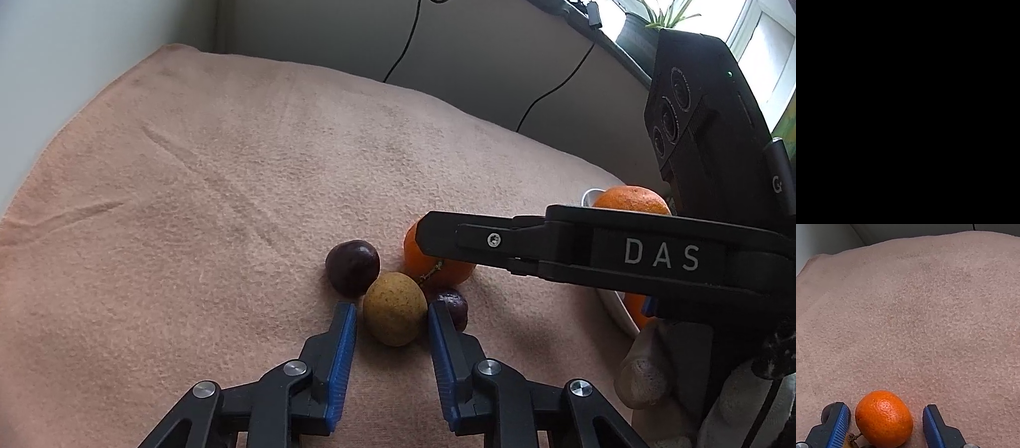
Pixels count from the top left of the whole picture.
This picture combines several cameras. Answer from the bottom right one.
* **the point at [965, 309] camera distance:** 0.153 m.
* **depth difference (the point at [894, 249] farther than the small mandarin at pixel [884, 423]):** 0.128 m.
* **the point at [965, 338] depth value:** 0.141 m.
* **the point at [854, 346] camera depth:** 0.178 m.
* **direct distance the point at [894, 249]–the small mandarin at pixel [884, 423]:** 0.199 m.
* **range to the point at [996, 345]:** 0.130 m.
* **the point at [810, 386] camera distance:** 0.174 m.
